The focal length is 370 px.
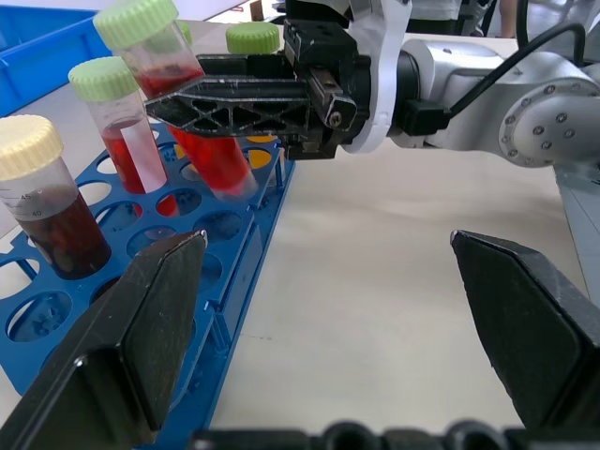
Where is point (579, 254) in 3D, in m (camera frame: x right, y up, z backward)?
(0.193, -0.020, -0.252)

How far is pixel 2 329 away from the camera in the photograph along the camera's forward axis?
0.542 feet

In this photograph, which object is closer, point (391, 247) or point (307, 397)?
point (307, 397)

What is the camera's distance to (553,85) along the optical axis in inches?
7.32

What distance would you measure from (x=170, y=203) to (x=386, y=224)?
15.5cm

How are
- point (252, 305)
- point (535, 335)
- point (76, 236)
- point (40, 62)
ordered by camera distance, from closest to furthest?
point (535, 335) → point (76, 236) → point (252, 305) → point (40, 62)

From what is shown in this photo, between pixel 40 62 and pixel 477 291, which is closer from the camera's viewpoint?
pixel 477 291

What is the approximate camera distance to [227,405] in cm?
18.9

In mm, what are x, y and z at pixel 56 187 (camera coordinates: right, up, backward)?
(-103, 17, -155)

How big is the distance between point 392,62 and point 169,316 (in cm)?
14.8

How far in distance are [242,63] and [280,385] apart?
0.579 ft

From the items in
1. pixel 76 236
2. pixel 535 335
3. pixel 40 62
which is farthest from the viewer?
pixel 40 62

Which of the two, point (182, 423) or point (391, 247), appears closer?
point (182, 423)

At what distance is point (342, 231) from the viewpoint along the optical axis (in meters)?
0.277

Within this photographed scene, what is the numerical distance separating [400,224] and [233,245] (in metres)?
0.139

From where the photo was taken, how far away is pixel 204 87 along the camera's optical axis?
16.0cm

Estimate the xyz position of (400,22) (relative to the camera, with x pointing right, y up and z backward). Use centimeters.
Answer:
(4.4, 8.9, -15.9)

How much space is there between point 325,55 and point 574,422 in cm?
15.4

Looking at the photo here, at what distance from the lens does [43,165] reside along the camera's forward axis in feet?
0.483

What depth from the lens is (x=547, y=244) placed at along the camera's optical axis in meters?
0.261

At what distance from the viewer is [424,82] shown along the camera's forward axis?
0.632 feet

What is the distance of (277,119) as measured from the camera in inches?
6.54

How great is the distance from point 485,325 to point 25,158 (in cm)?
16.7
